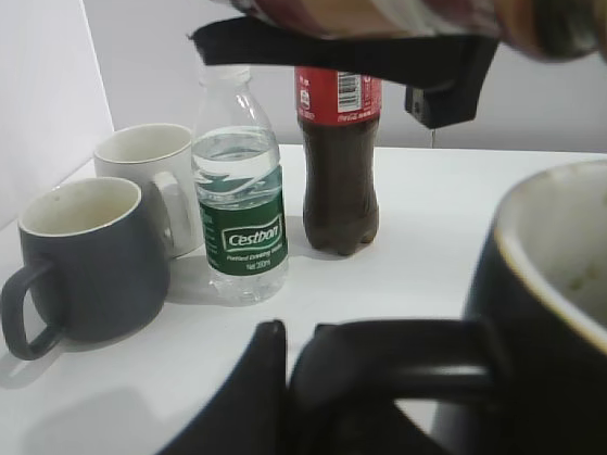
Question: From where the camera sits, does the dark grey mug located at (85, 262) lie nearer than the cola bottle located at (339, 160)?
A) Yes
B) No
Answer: A)

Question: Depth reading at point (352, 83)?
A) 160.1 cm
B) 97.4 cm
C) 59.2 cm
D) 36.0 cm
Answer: D)

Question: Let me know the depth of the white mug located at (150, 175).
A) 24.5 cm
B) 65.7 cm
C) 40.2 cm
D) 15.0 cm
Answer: C)

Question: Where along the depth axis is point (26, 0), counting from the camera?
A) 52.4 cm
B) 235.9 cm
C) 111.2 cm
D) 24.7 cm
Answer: A)

